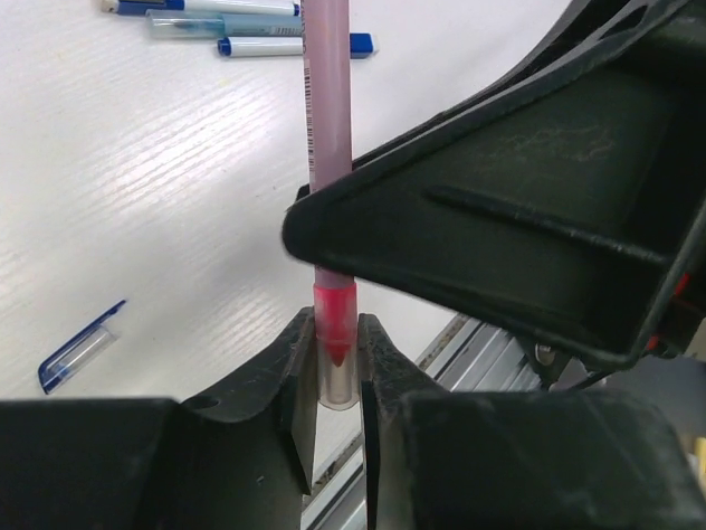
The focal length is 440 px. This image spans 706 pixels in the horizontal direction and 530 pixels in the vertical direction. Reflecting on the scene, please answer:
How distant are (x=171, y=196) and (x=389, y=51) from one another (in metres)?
0.19

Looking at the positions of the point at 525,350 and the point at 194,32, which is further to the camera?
the point at 525,350

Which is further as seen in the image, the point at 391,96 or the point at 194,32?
the point at 391,96

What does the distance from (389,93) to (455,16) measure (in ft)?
0.35

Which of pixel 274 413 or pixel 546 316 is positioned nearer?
pixel 274 413

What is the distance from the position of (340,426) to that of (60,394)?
15.4cm

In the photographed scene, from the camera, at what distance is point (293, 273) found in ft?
0.87

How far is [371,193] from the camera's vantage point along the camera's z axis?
9.4 cm

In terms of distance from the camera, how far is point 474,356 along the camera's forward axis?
1.132ft

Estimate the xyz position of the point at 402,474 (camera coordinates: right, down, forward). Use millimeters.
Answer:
(4, 18, 36)

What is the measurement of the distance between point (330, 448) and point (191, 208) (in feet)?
0.55

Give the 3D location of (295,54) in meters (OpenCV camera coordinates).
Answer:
(-0.036, -0.130, 0.271)

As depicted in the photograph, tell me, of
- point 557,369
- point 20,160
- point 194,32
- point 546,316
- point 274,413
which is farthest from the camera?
point 557,369

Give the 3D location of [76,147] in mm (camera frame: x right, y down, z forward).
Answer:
(-131, -56, 207)

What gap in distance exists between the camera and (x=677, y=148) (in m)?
0.09

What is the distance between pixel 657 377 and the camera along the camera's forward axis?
50.3cm

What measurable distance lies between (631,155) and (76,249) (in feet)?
0.72

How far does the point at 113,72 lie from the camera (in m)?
0.22

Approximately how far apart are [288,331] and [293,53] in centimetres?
21.1

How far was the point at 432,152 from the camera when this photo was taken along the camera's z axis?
9.0cm

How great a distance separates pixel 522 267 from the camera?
9.6 centimetres

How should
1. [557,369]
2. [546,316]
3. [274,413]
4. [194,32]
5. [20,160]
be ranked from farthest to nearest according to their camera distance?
[557,369]
[194,32]
[20,160]
[546,316]
[274,413]

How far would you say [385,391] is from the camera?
3.10 inches
